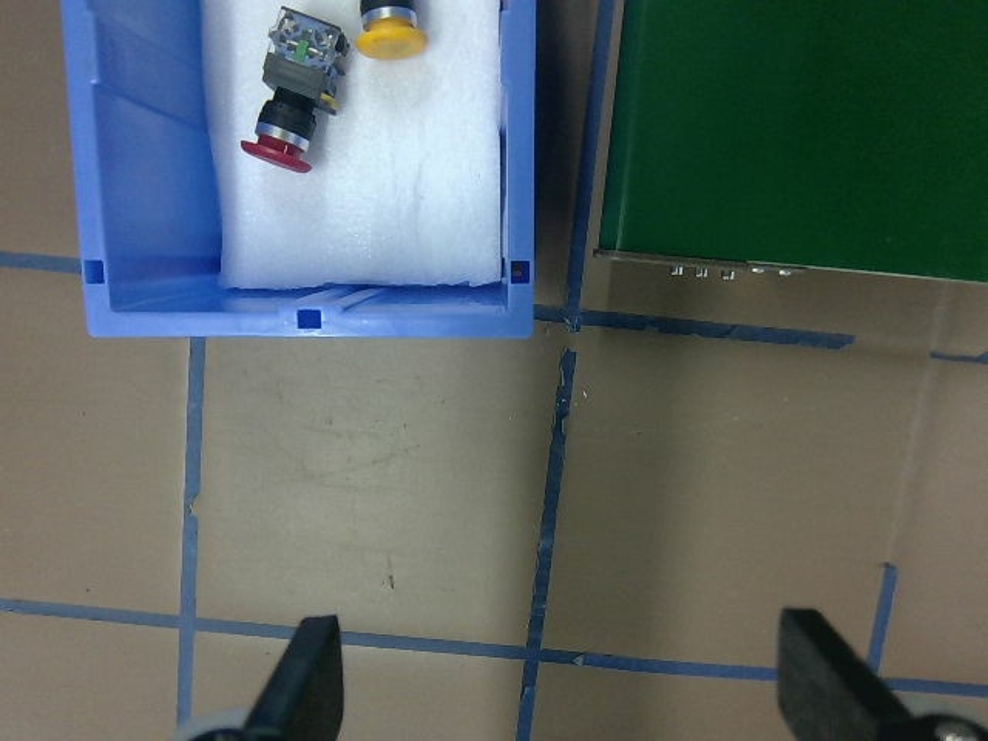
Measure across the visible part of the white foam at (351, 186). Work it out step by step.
Actual size ≈ 12.8 cm
Opposite edges: (351, 52), (352, 283)
Size in pixels = √((352 − 351)² + (283 − 52)²) = 231 px
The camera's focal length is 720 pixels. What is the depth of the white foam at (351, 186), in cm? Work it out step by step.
Distance = focal length × actual size / size in pixels = 720 × 12.8 / 231 = 39.9 cm
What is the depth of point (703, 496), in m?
0.478
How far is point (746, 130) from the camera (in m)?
0.369
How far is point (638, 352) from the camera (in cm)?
46.1
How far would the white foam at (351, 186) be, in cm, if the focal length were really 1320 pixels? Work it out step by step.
Distance = focal length × actual size / size in pixels = 1320 × 12.8 / 231 = 73.1 cm
